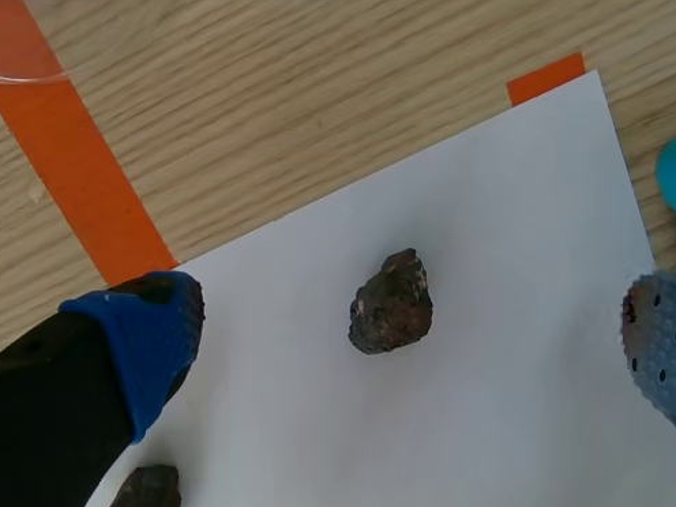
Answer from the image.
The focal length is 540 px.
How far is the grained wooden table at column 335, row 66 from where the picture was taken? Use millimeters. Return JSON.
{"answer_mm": 135}

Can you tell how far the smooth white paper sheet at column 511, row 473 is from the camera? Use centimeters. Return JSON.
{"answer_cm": 15.9}

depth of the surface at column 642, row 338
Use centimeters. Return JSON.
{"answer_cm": 10.1}

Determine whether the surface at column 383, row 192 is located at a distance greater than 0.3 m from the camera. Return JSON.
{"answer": false}

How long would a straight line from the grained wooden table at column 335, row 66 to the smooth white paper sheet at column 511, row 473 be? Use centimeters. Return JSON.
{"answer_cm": 12.9}

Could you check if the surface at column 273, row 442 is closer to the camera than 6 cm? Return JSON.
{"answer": false}

